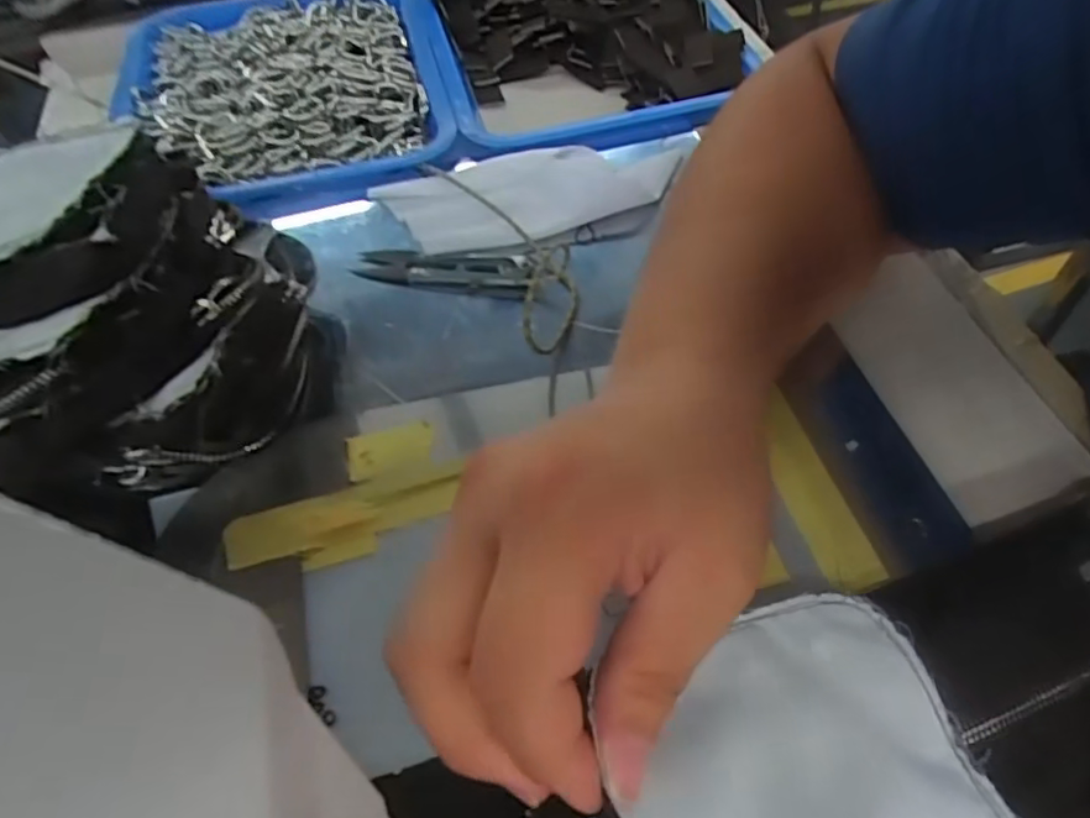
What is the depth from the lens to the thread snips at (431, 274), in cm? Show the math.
Opposite edges: (354, 268), (530, 279)
Real span across the view ≈ 10.0 cm
Span in pixels = √((530 - 354)² + (279 - 268)²) = 176 px
Focal length ≈ 690 px
Depth = focal length · real span / span in pixels = 690 · 10.0 / 176 = 39.2 cm
